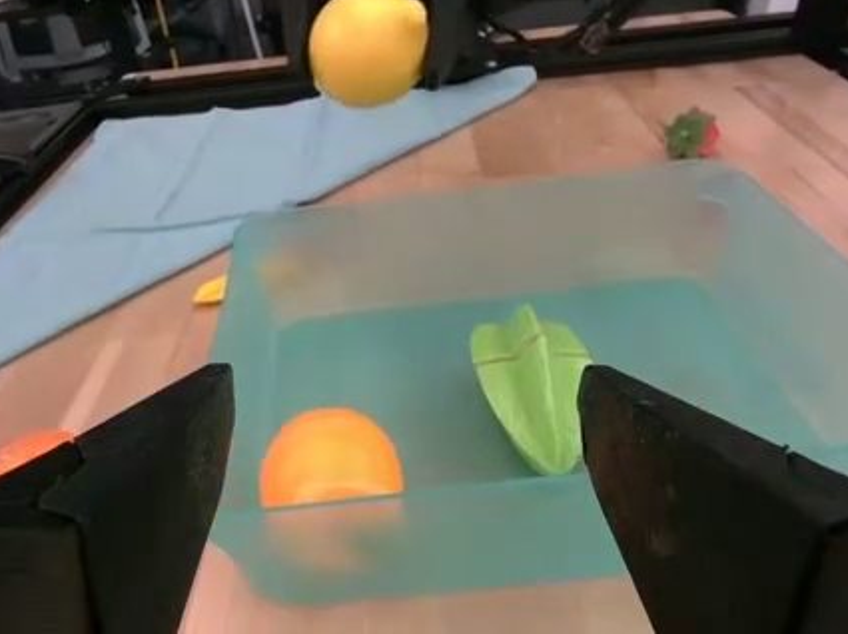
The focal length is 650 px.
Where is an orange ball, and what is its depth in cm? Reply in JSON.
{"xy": [330, 463], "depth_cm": 22.2}
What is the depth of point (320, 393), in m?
0.317
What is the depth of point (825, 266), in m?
0.261
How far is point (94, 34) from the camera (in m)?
2.644
